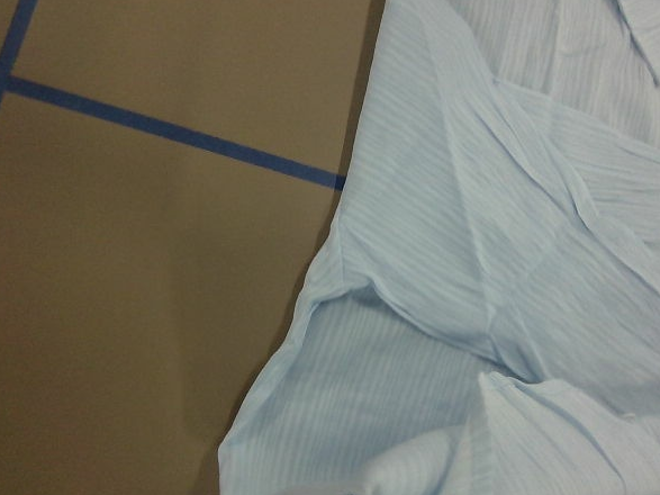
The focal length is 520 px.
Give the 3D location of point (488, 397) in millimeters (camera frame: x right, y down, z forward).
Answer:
(71, 67, 233)

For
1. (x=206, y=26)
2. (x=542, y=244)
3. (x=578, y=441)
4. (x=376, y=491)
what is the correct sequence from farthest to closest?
(x=542, y=244) > (x=206, y=26) > (x=578, y=441) > (x=376, y=491)

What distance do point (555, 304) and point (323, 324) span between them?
0.544 feet

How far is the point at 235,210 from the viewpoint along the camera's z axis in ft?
1.076

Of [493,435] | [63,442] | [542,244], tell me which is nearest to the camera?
[493,435]

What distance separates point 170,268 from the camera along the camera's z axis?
12.48 inches

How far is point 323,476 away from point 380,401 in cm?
5.8

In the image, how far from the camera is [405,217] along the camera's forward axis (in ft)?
1.146

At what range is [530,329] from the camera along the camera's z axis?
36.1 cm

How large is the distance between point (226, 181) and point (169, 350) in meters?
0.109

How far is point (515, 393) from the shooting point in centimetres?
24.0

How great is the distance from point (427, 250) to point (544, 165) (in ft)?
0.357

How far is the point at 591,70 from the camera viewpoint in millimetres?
389

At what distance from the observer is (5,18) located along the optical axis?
313 mm

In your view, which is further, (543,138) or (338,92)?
(543,138)

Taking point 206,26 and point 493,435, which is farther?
point 206,26

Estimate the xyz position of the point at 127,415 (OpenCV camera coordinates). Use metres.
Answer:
(-0.118, 0.098, 0.304)

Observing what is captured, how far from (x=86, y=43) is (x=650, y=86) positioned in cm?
40.2

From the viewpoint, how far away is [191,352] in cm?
31.5

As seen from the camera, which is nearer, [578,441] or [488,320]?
[578,441]

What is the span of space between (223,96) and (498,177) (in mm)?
194

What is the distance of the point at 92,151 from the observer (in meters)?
0.315

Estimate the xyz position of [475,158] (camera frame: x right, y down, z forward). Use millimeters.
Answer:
(101, -62, 363)
